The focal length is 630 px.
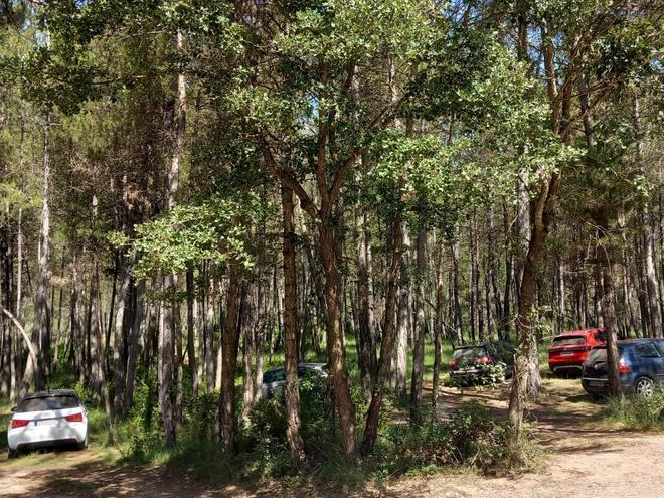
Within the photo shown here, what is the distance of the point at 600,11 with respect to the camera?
8.99m

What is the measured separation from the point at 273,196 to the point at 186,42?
16.5ft

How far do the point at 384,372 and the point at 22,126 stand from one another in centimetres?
1563

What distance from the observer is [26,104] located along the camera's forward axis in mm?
19278

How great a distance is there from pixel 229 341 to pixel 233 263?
7.23 feet

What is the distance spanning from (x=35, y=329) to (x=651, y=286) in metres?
21.3

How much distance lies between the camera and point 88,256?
21.8 m

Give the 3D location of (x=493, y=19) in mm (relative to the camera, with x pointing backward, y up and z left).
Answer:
(-9789, 3612, -2544)

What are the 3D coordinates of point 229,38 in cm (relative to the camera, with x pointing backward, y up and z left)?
(-852, 285, 138)

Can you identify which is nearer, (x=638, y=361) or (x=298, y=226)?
(x=638, y=361)

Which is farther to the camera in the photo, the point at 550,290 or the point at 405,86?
the point at 550,290

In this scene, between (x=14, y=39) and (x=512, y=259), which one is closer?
(x=14, y=39)

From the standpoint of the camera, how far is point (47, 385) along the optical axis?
2513 centimetres

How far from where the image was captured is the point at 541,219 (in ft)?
31.1

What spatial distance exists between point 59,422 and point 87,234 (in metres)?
8.32

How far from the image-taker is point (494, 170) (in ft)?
26.0

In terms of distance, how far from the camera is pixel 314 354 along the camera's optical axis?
32628 mm

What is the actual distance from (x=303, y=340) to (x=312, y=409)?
13154 mm

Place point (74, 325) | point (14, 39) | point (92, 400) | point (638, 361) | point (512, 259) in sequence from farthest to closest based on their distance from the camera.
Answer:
point (74, 325) → point (512, 259) → point (92, 400) → point (14, 39) → point (638, 361)

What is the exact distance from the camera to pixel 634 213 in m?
18.0

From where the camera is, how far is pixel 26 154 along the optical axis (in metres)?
20.2

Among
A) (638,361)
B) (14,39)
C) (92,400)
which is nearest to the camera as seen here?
(638,361)

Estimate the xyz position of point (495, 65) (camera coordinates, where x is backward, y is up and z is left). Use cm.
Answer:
(-837, 246, -220)
